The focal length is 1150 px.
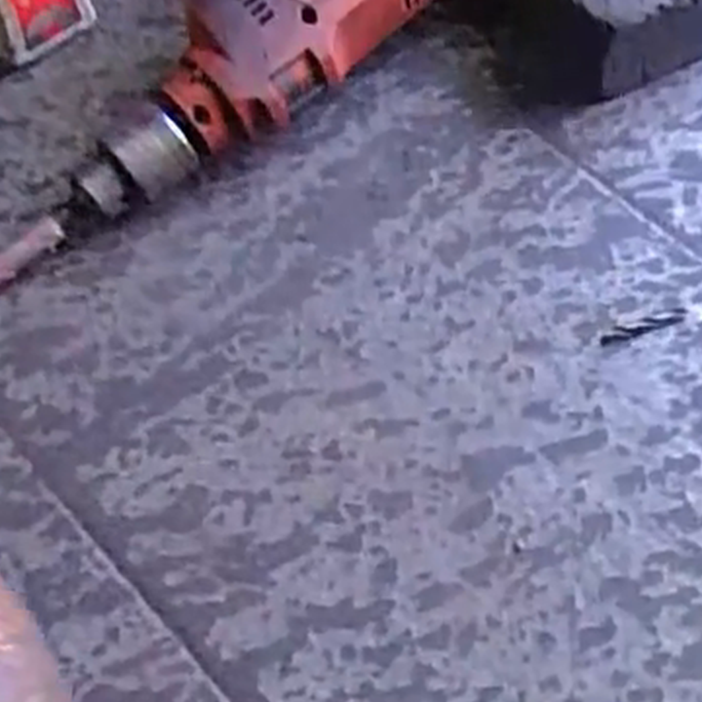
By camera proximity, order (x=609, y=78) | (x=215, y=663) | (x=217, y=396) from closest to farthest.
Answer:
(x=215, y=663) → (x=217, y=396) → (x=609, y=78)

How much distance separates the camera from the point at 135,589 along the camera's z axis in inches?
20.03

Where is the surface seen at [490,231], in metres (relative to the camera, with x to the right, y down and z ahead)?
(0.071, -0.061, 0.580)

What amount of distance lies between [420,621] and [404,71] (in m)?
0.304

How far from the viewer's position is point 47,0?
2.094 feet

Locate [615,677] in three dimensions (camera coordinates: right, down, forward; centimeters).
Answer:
(10.7, 13.2, 46.8)

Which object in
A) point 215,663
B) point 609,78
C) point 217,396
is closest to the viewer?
point 215,663

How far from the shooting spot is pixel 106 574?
51.5 cm

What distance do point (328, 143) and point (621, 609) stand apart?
0.937ft

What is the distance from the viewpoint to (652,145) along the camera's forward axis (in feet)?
1.954

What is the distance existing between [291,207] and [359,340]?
0.087 m

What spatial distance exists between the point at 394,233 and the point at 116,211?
13.8 centimetres

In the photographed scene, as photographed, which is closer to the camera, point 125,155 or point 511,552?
point 511,552

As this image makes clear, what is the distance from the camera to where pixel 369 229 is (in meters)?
0.586

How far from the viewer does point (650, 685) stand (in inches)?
18.30

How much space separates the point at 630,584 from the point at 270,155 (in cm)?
28.7

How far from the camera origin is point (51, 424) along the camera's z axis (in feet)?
1.800

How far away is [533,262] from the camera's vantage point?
56.7 cm

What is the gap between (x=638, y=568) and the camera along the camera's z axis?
48.9 centimetres

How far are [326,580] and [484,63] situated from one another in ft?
0.997

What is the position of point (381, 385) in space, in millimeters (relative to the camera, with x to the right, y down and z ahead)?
(15, 16, 545)

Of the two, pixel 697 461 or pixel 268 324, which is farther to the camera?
pixel 268 324

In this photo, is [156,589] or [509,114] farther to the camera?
[509,114]
